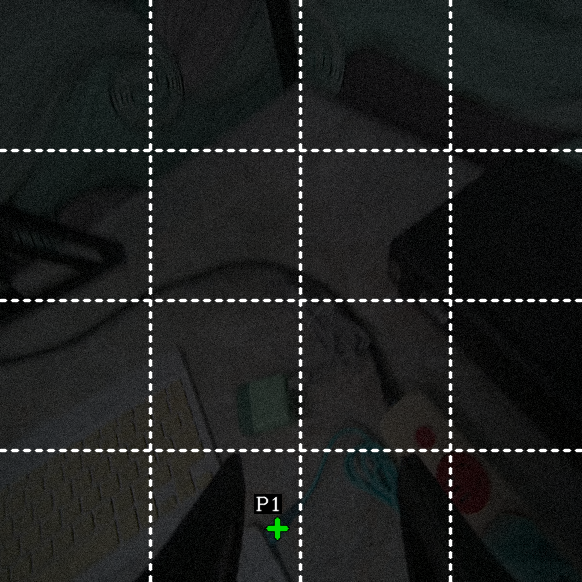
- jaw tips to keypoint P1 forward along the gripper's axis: 9 centimeters
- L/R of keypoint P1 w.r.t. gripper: left
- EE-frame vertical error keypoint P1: 18 centimeters down
